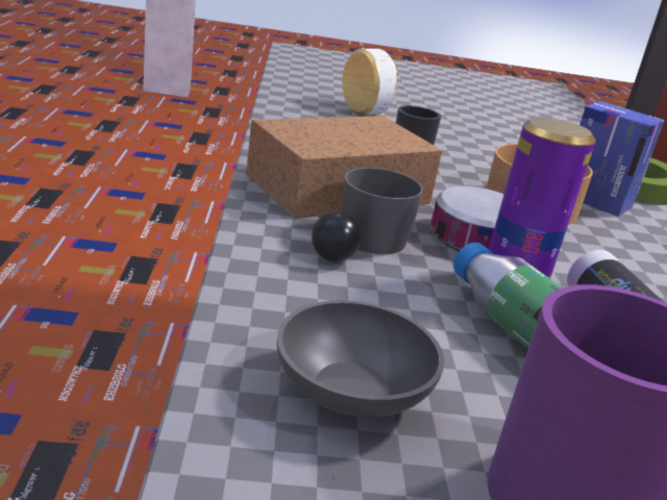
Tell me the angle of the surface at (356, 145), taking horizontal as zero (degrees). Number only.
0
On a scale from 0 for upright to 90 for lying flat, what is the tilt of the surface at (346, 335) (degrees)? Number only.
46
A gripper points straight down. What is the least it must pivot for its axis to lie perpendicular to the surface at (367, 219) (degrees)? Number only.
86
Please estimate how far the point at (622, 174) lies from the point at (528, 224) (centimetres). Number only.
26.7
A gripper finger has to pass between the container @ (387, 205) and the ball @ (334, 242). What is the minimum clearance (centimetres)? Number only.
0.8
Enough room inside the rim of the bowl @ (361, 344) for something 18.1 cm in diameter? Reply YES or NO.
NO
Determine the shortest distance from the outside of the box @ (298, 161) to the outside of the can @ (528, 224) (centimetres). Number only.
12.6
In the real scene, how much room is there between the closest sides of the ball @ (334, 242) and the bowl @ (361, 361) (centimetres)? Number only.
9.8
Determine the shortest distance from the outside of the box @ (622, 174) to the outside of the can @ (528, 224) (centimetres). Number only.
21.4
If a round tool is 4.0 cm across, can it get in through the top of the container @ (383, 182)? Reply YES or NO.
YES
